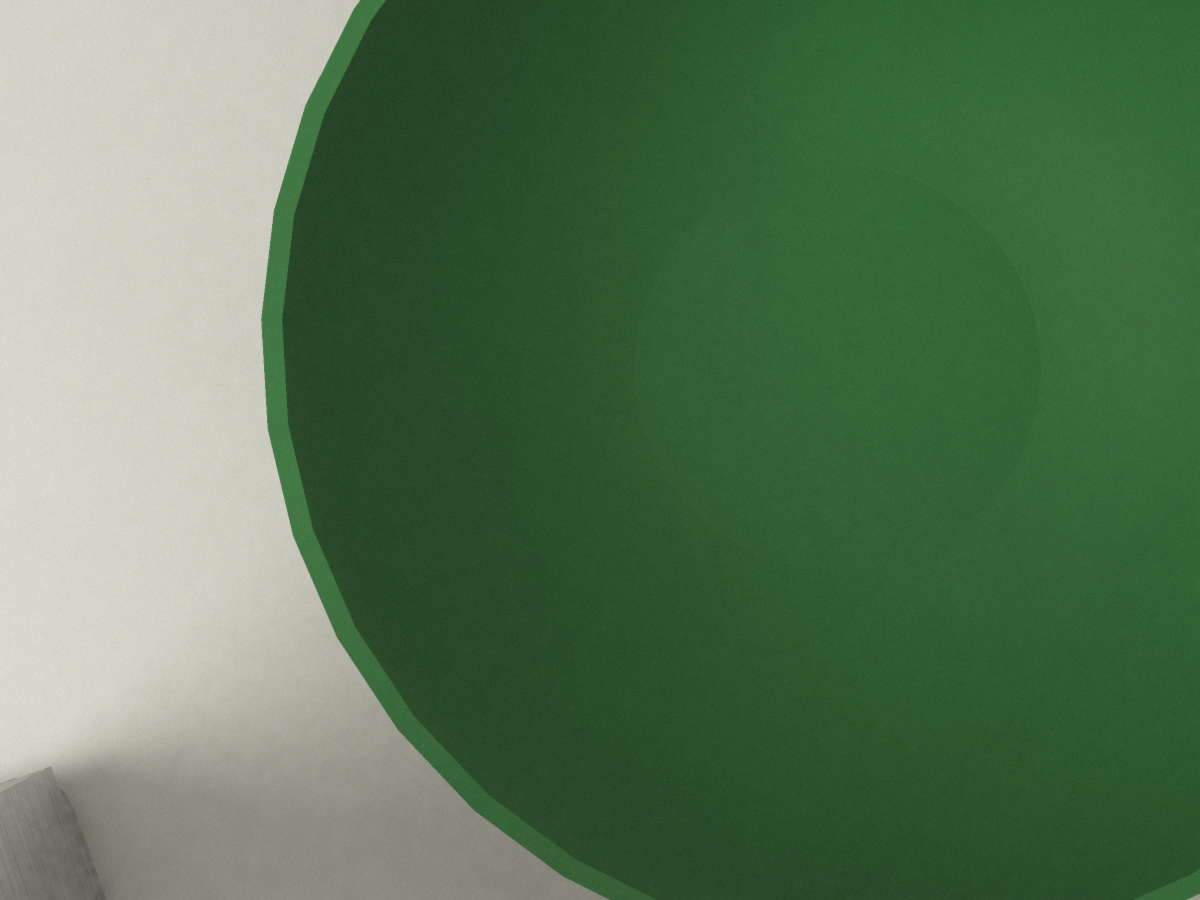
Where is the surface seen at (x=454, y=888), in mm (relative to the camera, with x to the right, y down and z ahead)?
(-26, 79, 321)

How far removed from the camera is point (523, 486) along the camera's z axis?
0.309 m

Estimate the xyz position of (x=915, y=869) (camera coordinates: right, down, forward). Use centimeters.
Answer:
(4.9, 6.5, 27.8)

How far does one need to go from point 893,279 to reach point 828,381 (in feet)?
0.071

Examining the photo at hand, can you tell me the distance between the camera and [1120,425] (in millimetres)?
315

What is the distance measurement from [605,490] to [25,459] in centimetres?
10.5

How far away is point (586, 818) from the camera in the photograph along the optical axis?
27.1 centimetres

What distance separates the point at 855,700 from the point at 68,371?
0.152m

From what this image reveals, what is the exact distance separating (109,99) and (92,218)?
22 millimetres

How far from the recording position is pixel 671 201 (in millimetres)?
319

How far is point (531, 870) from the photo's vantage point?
0.321 metres

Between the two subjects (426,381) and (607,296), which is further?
(607,296)

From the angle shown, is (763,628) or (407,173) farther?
(763,628)

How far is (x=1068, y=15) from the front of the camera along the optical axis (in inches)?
11.86

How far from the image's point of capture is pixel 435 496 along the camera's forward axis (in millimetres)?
295

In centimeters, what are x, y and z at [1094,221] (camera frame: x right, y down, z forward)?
(8.7, -4.0, 31.5)

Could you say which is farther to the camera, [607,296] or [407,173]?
[607,296]

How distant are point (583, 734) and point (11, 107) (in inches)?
6.10

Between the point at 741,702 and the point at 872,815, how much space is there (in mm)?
30

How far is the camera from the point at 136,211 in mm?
325

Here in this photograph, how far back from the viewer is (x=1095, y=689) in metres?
0.298
